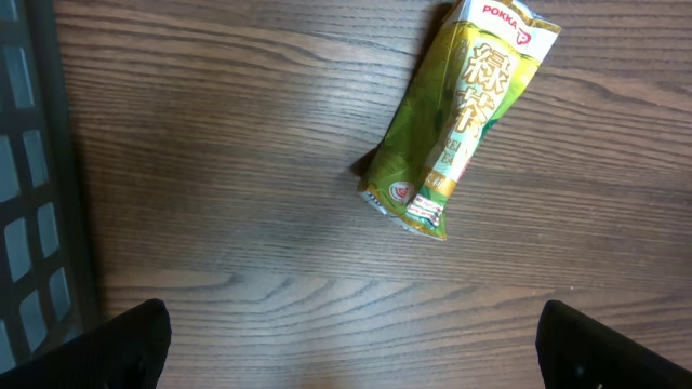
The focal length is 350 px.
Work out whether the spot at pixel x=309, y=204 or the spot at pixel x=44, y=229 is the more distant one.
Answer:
the spot at pixel x=309, y=204
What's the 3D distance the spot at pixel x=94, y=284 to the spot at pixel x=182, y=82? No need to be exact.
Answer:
6 inches
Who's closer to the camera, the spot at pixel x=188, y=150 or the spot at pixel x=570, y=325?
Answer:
the spot at pixel x=570, y=325
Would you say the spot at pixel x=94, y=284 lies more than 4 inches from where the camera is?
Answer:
yep
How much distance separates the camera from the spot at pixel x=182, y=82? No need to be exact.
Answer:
8 inches
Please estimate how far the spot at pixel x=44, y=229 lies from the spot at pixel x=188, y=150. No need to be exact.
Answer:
3 inches
